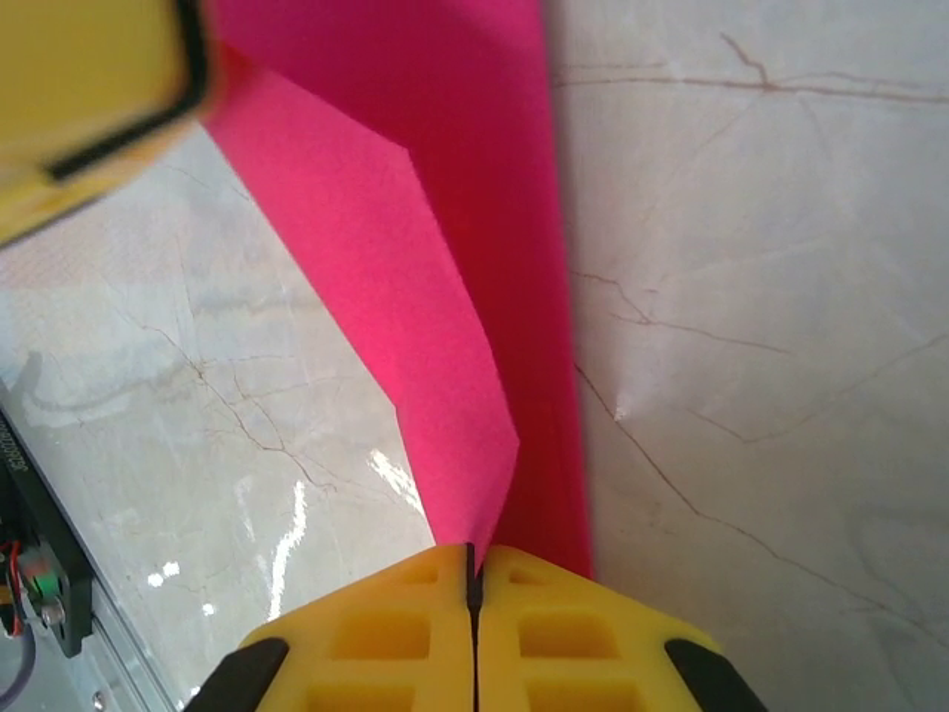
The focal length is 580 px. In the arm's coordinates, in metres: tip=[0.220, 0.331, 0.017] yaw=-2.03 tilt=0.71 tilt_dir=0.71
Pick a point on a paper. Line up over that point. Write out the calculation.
Paper: at (390, 137)
Spot straight below the gripper: (505, 556)
Gap right in the picture ~ -0.017 m
Gap up in the picture ~ 0.069 m
Picture right, in the arm's axes = (cos(yaw), sin(yaw)) = (cos(-2.03), sin(-2.03)) = (-0.443, -0.896)
Picture up, in the arm's axes = (-sin(yaw), cos(yaw)) = (0.896, -0.443)
Move = gap right * picture right + gap up * picture up = -0.017 * (-0.443, -0.896) + 0.069 * (0.896, -0.443) = (0.069, -0.015) m
Target = tip + move = (0.220, 0.331) + (0.069, -0.015) = (0.289, 0.316) m
Length of the move = sqrt(0.069**2 + (-0.015)**2) = 0.071 m
Lined up before the move (within 0.02 m)? 0.071 >= 0.02, so no
